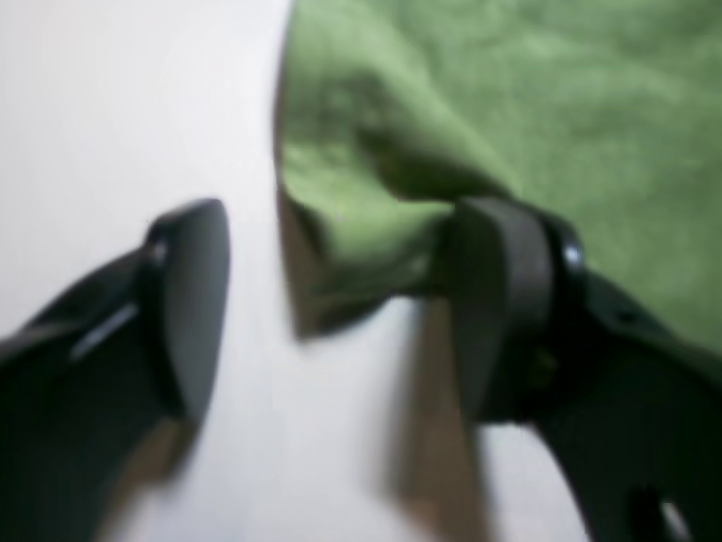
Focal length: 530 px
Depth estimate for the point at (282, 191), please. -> I'd estimate 11.8 cm.
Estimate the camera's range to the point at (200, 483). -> Depth: 10.7 cm.
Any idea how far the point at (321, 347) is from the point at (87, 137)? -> Roughly 6.8 cm.
